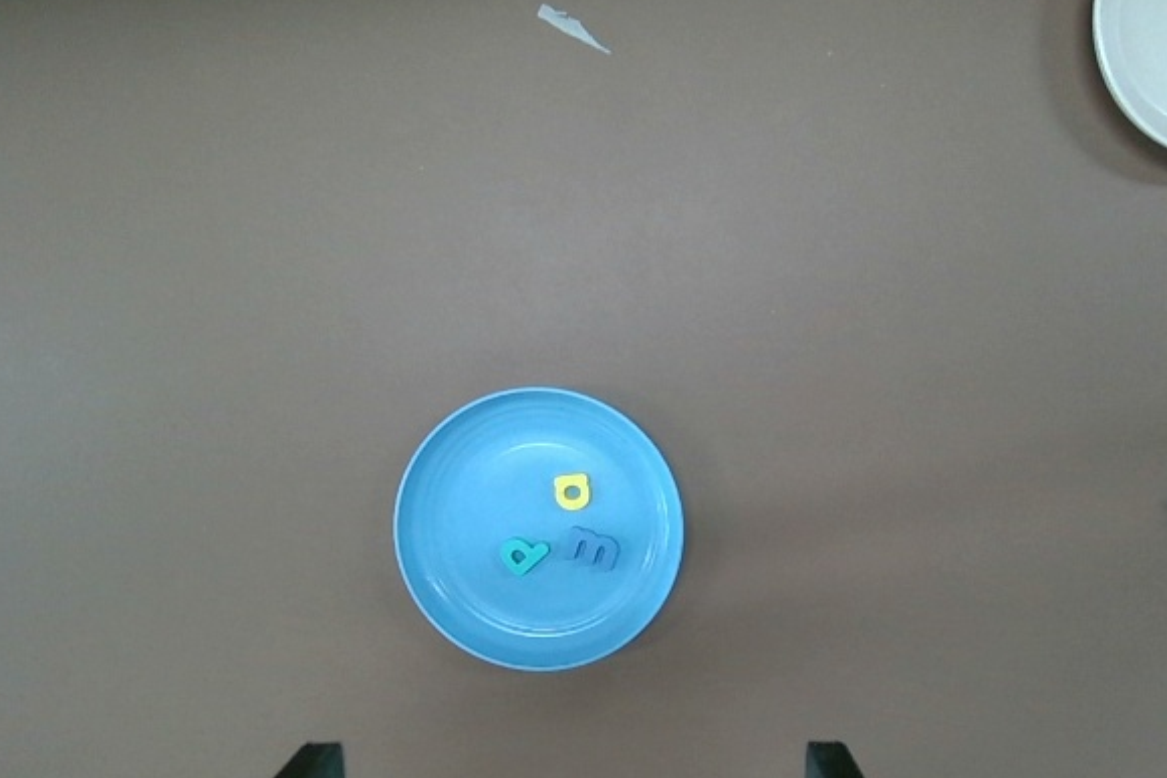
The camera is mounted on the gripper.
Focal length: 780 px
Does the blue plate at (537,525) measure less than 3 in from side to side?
Nope
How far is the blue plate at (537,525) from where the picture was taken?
About 21.7 in
